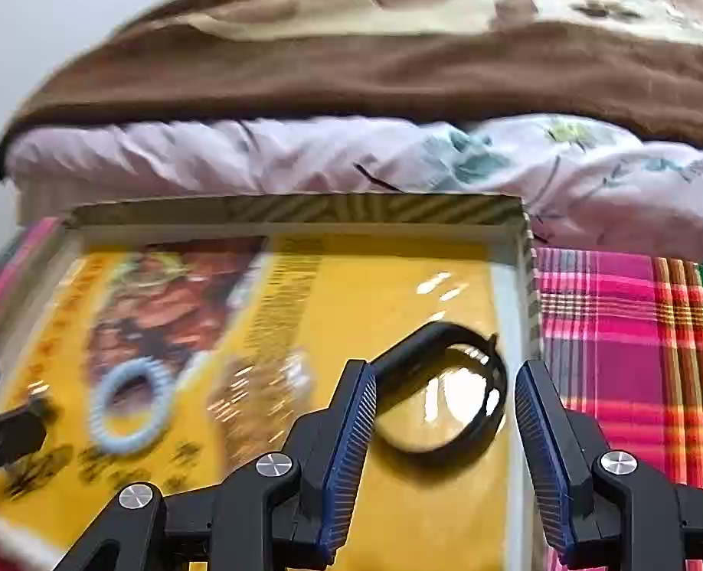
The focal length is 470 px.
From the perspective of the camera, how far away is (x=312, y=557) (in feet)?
0.231

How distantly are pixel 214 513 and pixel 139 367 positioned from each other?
0.183 m

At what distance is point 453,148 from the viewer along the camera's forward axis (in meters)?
0.415

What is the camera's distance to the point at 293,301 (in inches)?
9.94

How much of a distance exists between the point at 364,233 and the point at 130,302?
0.510 feet

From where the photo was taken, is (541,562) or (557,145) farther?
(557,145)

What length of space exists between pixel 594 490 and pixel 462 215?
0.624 feet

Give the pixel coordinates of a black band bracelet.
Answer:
[446,406]

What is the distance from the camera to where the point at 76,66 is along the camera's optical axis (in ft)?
2.129

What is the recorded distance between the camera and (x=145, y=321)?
0.864 feet

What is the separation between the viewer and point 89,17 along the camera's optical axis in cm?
126.2

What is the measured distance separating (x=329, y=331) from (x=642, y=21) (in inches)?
31.75

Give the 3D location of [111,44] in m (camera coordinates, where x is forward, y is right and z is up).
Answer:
(0.673, -0.444, 0.402)

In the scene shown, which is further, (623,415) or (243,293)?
(243,293)

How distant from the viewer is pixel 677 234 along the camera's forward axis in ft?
1.104

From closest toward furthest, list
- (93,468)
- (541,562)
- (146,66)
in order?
(541,562) → (93,468) → (146,66)

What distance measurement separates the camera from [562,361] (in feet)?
0.657

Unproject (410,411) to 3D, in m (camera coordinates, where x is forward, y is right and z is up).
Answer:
(0.198, 0.024, -0.055)
